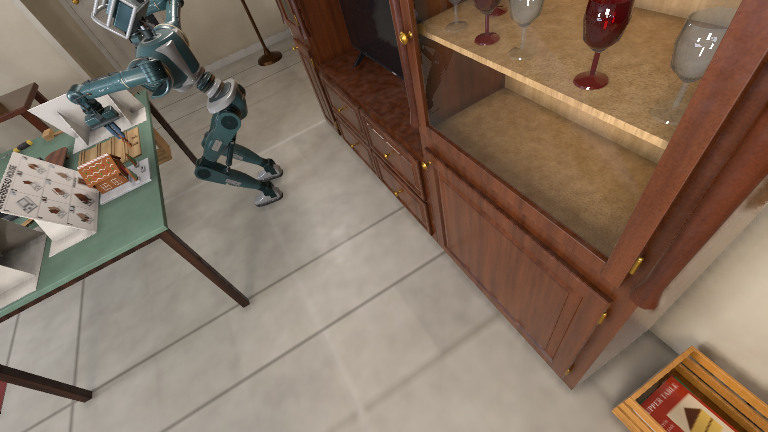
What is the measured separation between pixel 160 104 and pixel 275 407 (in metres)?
3.69

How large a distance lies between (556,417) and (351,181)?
169.7 cm

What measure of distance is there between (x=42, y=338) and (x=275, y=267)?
146.7 cm

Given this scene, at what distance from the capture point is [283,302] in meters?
1.87

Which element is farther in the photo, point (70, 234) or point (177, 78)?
point (177, 78)

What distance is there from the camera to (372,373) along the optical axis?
1.54 m

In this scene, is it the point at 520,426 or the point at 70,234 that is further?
the point at 70,234

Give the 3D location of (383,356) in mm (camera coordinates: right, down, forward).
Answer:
(-2, 639, 1574)

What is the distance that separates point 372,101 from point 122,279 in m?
1.97

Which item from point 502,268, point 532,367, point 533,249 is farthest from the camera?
point 532,367

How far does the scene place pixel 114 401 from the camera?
1.71m

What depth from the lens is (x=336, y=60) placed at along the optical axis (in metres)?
2.19

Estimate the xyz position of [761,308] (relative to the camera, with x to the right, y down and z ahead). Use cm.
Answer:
(105.5, 25.9, 96.7)

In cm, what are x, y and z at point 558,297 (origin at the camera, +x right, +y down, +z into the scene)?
(51.5, 24.0, 102.1)

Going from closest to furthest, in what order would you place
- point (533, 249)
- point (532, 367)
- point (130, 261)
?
point (533, 249) < point (532, 367) < point (130, 261)

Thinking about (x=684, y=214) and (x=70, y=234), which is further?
(x=70, y=234)

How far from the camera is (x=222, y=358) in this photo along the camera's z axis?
1737mm

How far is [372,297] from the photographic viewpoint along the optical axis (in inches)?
69.86

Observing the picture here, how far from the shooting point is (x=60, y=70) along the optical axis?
3.46 m

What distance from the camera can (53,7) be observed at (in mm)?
3619

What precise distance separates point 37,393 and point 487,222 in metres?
2.46

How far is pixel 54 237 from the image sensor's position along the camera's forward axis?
1426 mm

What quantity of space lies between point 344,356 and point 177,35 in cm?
175.6
